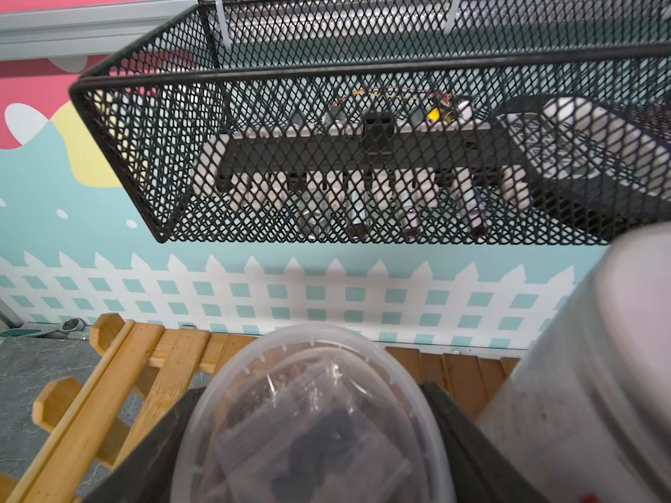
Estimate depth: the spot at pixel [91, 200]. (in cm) about 35.4 centimeters
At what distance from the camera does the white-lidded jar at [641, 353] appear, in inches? about 2.4 inches
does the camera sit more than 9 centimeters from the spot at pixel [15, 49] yes
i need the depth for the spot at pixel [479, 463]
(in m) about 0.068 meters
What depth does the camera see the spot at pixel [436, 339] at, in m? about 0.525 meters
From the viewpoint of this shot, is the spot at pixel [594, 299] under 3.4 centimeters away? no
